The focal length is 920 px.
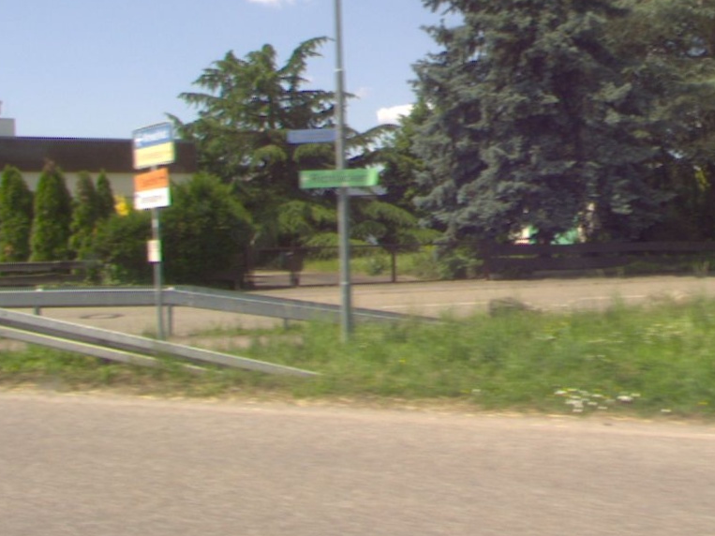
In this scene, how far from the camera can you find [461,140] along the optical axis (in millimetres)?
26247

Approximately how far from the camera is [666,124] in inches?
1040

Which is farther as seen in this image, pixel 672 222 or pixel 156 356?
pixel 672 222

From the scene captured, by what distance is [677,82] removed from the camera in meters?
28.4

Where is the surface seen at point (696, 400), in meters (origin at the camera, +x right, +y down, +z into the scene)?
(3.01, 1.15, 7.85)

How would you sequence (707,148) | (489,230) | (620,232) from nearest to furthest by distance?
1. (489,230)
2. (707,148)
3. (620,232)

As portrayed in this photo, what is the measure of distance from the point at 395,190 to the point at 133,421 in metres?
45.2

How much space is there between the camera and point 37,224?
79.5ft

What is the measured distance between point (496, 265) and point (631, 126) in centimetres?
526

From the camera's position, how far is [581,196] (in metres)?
29.6

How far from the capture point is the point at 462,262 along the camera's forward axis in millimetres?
26359

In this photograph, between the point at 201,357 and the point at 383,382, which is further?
the point at 201,357

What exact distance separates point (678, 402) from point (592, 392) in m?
0.81

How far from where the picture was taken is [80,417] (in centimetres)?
875

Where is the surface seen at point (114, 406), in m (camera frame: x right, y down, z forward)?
(-2.22, 1.24, 9.15)

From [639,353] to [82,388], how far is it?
5741mm

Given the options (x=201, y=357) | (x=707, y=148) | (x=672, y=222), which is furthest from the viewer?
(x=707, y=148)

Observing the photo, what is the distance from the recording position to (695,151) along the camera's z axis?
2943 cm

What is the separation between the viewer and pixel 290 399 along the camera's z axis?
9117mm

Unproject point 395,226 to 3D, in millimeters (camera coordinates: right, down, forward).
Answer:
(2052, -2044, 46558)

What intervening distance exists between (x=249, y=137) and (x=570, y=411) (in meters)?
42.0

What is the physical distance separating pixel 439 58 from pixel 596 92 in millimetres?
5314

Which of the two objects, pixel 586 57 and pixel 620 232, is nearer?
pixel 586 57
